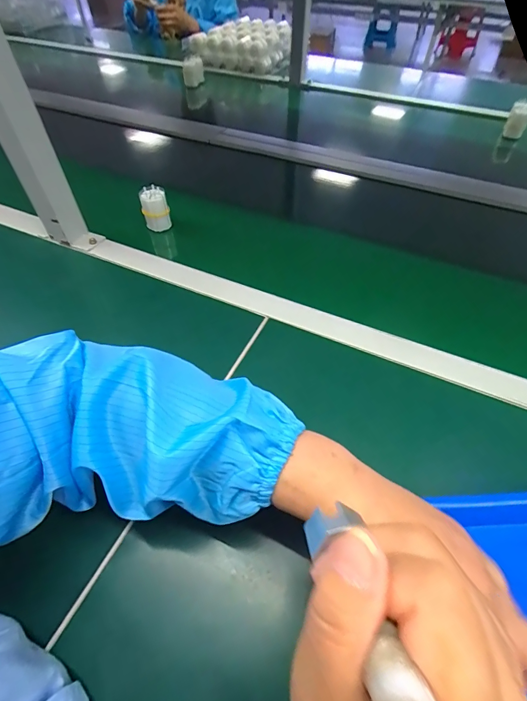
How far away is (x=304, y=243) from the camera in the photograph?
2.834 ft

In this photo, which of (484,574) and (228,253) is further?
(228,253)

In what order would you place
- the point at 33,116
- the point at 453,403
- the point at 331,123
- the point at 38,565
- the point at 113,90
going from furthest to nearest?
the point at 113,90 > the point at 331,123 > the point at 33,116 > the point at 453,403 > the point at 38,565

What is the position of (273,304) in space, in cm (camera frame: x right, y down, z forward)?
(1.4, -6.3, 49.1)

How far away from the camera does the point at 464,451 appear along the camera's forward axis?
1.372 ft

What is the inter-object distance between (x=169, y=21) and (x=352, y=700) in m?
2.03

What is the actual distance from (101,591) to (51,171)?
102.1 centimetres

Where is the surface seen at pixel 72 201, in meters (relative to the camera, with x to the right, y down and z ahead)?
(-0.577, -0.451, 1.111)

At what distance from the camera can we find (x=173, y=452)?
8.94 inches

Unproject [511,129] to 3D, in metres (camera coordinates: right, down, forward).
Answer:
(0.597, -0.533, 0.858)

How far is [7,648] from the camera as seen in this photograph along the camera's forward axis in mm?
213

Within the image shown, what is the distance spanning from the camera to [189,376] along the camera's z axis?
0.29 metres

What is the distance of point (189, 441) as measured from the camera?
228 mm

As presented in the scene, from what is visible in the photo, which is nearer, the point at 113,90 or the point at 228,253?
the point at 228,253

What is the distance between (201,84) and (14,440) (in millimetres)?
1288

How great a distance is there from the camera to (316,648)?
0.12m

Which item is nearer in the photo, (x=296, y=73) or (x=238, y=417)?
(x=238, y=417)

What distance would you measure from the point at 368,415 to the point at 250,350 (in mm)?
162

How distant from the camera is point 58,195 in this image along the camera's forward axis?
107.7cm

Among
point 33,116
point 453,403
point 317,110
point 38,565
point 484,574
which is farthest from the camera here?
point 317,110

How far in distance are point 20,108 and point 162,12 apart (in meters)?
1.14

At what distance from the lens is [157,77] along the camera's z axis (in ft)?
5.17

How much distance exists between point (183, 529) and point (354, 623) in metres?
0.24
